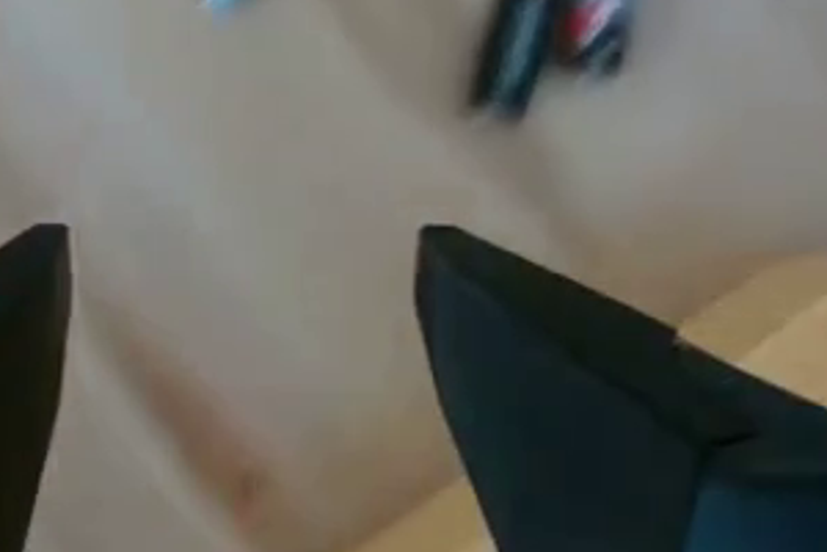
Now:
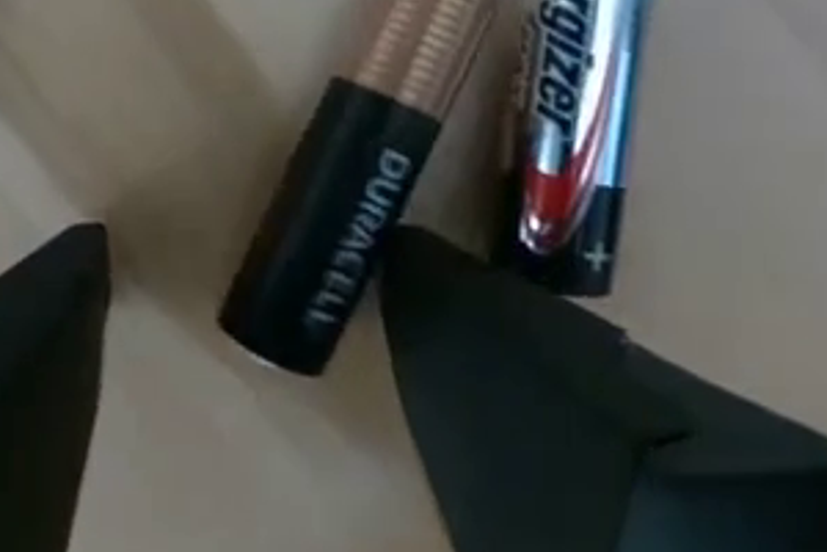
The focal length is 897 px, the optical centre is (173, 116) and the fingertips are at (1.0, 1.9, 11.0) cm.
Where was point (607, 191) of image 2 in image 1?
[619, 10]
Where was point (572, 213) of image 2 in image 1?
[599, 23]
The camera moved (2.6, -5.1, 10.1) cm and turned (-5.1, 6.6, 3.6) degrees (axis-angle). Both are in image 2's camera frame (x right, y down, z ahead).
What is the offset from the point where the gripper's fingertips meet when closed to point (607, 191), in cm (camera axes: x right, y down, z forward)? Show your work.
Same point in image 1: (619, 10)
Lens distortion: small
Corrected for the turn = (619, 10) rotated by (5.1, -6.6, -3.6) degrees = (493, -89)
Disparity in y = -89 - 191 = -280 px
Pixels from centre = -89 - 116 = -205 px
Depth = (focal length · move down - pixels from centre · move ahead) / disparity = (897 · (-5.1) - (-205) · 10.1) / (-280) = (-4574.7 - (-2070.5)) / (-280) = -2504.2 / (-280) = 8.9 cm
Right of the camera = (x - centre x) · depth / focal length = (607 - 173) · 8.9 / 897 = 4.3 cm
Down from the camera = (y - centre y) · depth / focal length = (191 - 116) · 8.9 / 897 = 0.7 cm
From the fingertips = (right, down, depth) - fingertips = (4.3, 0.7, 8.9) - (1.0, 1.9, 11.0) = (3.3, -1.2, -2.1) cm
Between the fingers? maybe
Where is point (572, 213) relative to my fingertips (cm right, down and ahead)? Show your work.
Same point in image 1: (599, 23)
Lens distortion: small
Corrected for the turn = (599, 23) rotated by (5.1, -6.6, -3.6) degrees = (475, -75)
Disparity in y = -75 - 213 = -288 px
Pixels from centre = -75 - 116 = -191 px
Depth = (focal length · move down - pixels from centre · move ahead) / disparity = (897 · (-5.1) - (-191) · 10.1) / (-288) = (-4574.7 - (-1929.1)) / (-288) = -2645.6 / (-288) = 9.2 cm
Right of the camera = (x - centre x) · depth / focal length = (572 - 173) · 9.2 / 897 = 4.1 cm
Down from the camera = (y - centre y) · depth / focal length = (213 - 116) · 9.2 / 897 = 1.0 cm
From the fingertips = (right, down, depth) - fingertips = (4.1, 1.0, 9.2) - (1.0, 1.9, 11.0) = (3.1, -0.9, -1.8) cm
Between the fingers? maybe
